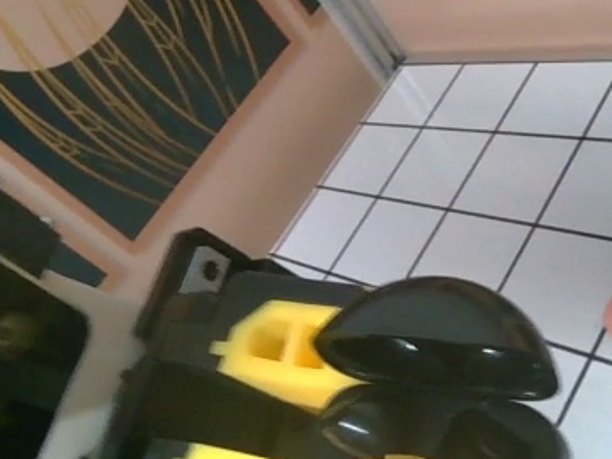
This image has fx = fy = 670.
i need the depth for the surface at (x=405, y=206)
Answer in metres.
0.69 m
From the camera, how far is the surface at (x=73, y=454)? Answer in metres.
0.17 m
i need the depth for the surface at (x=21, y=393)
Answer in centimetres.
14 cm
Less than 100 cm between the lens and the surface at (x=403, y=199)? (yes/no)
yes
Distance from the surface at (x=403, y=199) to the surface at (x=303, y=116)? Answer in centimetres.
23 cm
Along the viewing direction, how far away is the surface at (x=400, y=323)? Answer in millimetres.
120 mm
